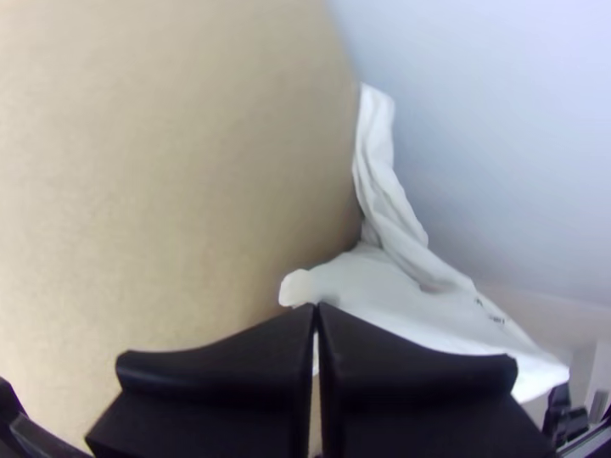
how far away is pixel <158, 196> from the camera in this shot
roughly 7.7 inches

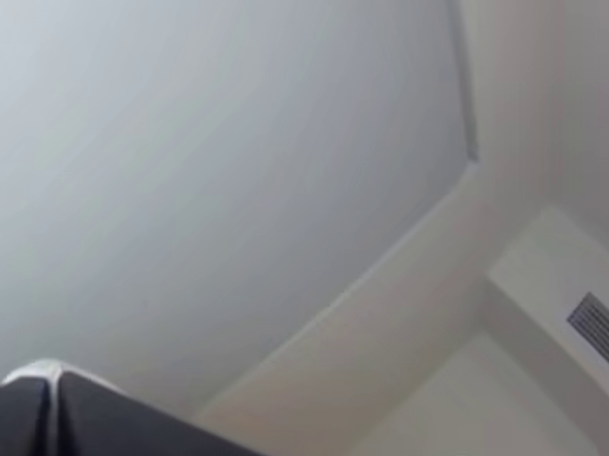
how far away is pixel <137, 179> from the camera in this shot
roughly 32.7 inches

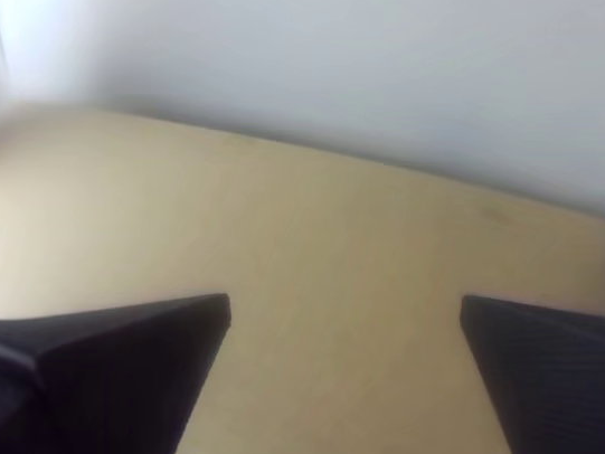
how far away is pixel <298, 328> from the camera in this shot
roughly 11.6 inches

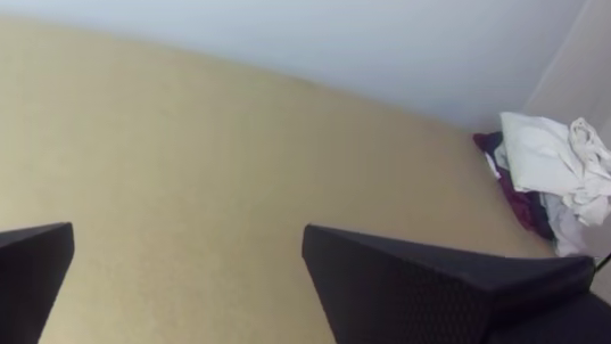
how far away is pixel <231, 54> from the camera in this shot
roughly 26.8 inches

